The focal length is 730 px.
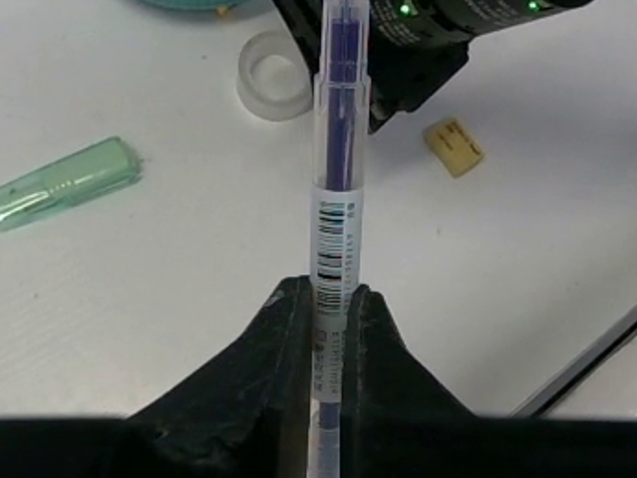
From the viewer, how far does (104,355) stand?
385mm

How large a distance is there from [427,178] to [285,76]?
108 millimetres

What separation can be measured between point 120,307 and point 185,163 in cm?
9.0

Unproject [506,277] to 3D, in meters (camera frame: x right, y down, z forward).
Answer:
(0.114, 0.023, 0.434)

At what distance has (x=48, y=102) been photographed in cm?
42.3

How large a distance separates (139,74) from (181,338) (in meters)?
0.161

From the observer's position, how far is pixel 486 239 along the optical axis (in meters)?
0.440

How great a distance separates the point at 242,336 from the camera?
11.1 centimetres

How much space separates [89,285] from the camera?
39.5 centimetres

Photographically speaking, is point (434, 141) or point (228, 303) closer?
point (228, 303)

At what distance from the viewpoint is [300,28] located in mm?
347

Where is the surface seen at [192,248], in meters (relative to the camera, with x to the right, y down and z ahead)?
(-0.069, 0.005, 0.410)

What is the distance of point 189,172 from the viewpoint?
423mm

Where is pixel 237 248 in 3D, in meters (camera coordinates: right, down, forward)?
(-0.045, 0.005, 0.414)

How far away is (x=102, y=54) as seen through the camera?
0.437m

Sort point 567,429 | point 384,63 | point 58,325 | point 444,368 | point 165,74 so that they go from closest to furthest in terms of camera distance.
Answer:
point 567,429, point 384,63, point 58,325, point 444,368, point 165,74

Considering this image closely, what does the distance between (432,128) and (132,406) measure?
24.2 centimetres

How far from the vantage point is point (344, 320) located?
0.428ft

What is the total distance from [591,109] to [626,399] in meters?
0.194

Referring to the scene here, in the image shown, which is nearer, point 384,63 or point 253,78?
point 384,63

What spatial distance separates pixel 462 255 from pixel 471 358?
6.2 centimetres

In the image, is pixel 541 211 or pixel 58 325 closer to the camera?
pixel 58 325

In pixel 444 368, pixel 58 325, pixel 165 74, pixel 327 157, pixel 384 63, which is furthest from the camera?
pixel 165 74
